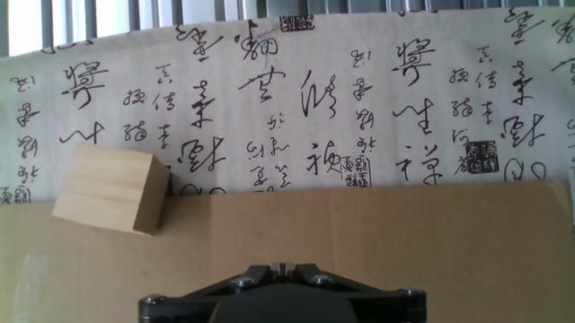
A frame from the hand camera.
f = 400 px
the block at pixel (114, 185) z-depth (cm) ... 31
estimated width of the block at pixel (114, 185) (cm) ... 8
